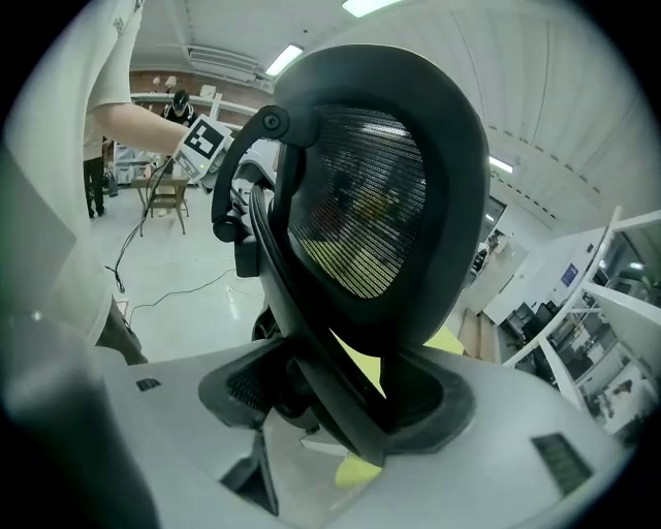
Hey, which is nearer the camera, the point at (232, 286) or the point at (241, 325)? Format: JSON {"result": "point at (241, 325)"}
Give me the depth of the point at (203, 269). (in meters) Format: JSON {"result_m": 1.27}
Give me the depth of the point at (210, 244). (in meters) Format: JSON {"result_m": 1.57}
